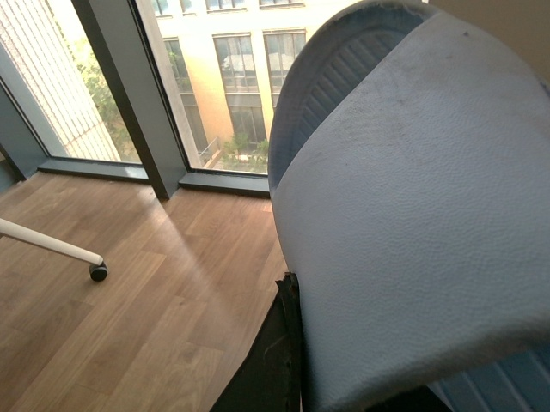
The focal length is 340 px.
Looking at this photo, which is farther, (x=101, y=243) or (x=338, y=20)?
(x=101, y=243)

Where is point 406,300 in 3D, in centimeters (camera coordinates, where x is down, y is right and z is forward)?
(1.6, 2.3, 6.1)

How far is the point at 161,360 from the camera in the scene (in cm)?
79.6

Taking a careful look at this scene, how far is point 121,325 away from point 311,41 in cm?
94.8

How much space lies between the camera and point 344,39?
0.11 m

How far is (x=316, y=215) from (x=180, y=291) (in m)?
0.94

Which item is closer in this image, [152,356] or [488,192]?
[488,192]

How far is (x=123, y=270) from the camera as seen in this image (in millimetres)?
1049

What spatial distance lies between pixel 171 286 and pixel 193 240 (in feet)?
0.62

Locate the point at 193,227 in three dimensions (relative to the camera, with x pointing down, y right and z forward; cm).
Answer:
(5.8, -27.5, 117.2)

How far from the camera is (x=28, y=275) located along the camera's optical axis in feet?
3.56

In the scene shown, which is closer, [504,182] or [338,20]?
[504,182]

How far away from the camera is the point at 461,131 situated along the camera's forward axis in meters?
0.07

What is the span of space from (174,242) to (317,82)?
3.512 ft

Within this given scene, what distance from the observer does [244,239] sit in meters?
1.09

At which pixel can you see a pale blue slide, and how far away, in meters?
(412, 223), 0.065 meters

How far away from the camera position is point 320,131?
0.321ft

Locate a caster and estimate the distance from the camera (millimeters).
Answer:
(99,271), 1001 millimeters

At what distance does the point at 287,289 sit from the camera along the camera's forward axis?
0.08 m
